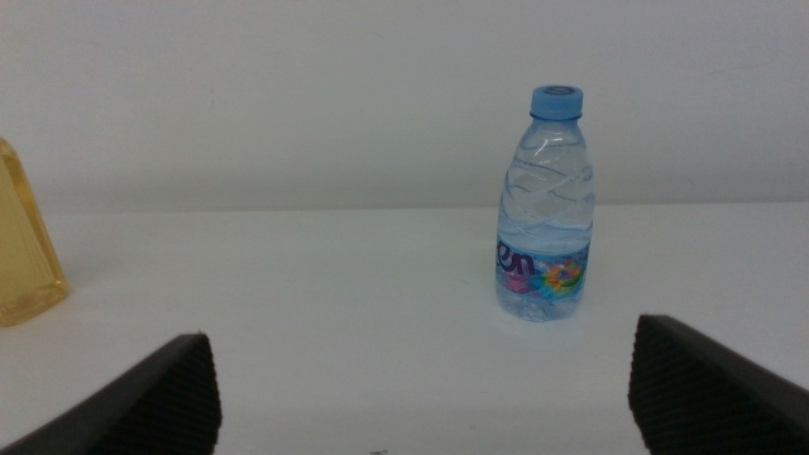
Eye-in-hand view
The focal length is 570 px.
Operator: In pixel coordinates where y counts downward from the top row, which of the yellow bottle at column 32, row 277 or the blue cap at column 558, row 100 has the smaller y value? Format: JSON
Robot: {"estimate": "the blue cap"}
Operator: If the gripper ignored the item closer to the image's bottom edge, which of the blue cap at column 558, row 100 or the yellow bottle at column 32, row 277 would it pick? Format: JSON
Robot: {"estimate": "the blue cap"}
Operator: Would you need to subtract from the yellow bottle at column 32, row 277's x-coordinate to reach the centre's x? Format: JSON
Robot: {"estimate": "no"}
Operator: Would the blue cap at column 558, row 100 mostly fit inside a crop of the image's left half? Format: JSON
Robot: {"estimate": "no"}
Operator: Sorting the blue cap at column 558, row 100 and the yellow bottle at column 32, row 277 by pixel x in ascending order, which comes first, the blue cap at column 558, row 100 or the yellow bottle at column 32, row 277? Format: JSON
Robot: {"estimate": "the yellow bottle"}
